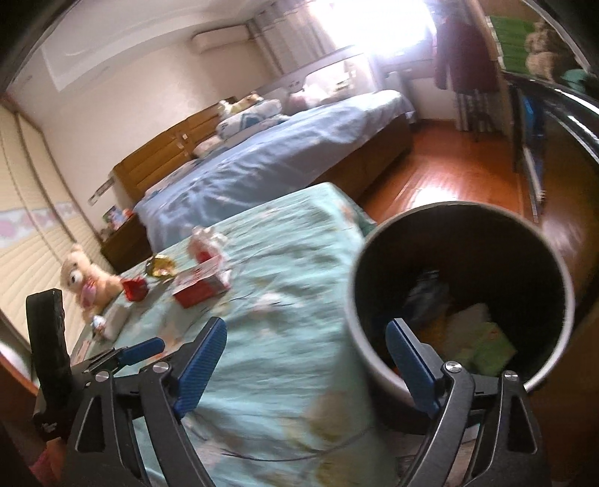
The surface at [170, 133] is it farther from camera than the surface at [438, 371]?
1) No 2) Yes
2)
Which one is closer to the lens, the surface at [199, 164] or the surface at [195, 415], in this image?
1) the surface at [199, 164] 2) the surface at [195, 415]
2)
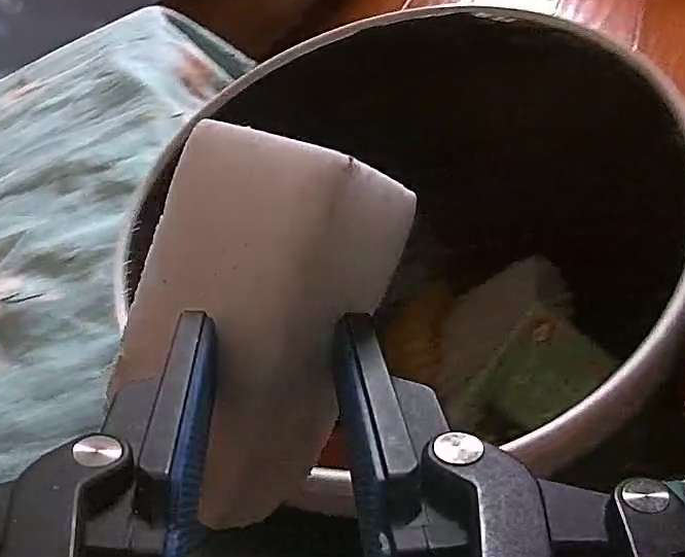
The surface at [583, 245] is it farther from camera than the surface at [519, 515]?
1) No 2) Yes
2)
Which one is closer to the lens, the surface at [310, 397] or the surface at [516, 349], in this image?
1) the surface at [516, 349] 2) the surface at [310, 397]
2)
